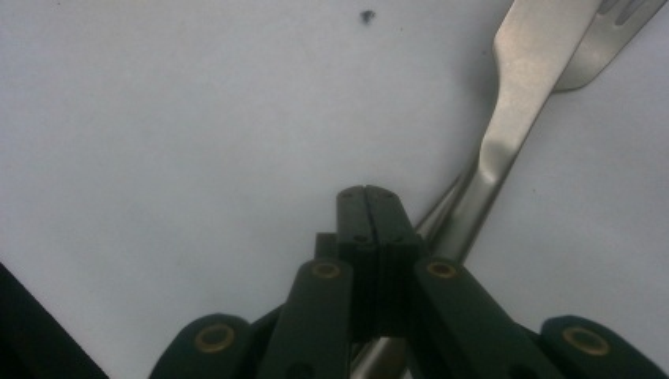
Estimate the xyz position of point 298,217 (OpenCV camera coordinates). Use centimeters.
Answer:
(-1.2, 0.9, 11.5)

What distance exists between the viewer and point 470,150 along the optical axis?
0.360ft

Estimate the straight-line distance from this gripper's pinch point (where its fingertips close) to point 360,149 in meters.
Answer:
0.020

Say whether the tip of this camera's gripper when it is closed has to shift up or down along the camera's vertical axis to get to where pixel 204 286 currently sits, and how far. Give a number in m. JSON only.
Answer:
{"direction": "down", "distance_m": 0.027}

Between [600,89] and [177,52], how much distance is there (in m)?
0.141

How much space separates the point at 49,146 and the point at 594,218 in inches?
7.41

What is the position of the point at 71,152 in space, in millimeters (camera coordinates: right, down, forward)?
(-96, -14, 125)

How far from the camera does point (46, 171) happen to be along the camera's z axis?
0.412ft

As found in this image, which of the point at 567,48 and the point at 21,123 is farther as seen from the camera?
the point at 21,123

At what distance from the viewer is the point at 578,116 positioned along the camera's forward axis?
0.106 m

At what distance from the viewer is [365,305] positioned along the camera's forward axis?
76mm

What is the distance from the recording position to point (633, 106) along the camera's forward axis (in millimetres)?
105

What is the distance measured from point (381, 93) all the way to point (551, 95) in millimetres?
53

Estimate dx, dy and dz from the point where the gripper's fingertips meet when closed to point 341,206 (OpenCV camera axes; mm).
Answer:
(-7, -2, -25)

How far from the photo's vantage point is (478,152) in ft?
0.337

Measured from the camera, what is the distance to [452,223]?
98mm

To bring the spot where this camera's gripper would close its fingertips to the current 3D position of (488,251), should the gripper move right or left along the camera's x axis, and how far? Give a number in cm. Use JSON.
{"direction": "right", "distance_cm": 4.0}

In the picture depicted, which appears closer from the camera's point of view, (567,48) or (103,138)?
(567,48)

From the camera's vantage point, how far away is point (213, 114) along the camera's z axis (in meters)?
0.119

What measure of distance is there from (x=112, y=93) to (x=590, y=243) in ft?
0.554

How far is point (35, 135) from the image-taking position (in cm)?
12.6

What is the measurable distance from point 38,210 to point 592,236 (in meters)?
0.190

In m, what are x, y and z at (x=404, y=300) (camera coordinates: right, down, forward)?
(0.016, 0.024, 0.076)

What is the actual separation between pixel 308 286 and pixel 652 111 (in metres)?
0.117
